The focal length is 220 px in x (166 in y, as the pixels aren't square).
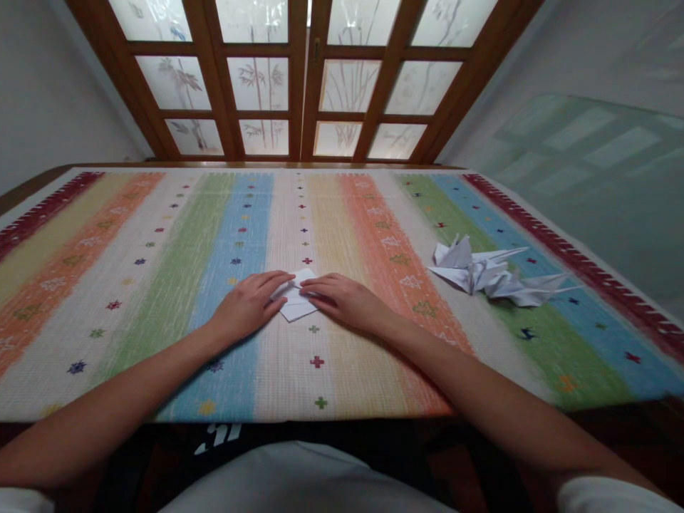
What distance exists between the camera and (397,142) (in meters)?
2.109

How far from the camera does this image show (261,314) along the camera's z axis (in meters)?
0.308

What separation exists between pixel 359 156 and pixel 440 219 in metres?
1.867

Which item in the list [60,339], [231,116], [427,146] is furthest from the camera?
[427,146]

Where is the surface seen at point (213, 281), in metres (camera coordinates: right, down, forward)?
(-0.242, 0.062, 0.377)

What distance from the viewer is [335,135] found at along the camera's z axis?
1974 millimetres

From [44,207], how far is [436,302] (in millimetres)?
977

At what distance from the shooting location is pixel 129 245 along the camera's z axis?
0.391 meters

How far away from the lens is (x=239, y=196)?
578 mm

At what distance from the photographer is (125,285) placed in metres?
0.332

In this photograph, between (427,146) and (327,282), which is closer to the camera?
(327,282)

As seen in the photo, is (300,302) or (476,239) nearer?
(300,302)

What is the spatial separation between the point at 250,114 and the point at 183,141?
0.660 m

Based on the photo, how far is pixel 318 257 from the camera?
1.537 ft

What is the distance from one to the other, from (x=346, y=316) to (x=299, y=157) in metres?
2.240

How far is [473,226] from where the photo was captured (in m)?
0.655

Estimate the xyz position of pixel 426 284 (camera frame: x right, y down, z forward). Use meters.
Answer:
(0.155, 0.072, 0.476)

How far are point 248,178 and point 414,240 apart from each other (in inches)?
21.39

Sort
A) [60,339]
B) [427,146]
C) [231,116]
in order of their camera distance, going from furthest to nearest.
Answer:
[427,146]
[231,116]
[60,339]

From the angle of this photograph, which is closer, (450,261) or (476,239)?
(450,261)

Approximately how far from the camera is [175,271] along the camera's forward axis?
0.372m

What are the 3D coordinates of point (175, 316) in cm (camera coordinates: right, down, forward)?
(-27.7, 13.4, 31.8)

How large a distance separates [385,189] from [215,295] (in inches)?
24.24
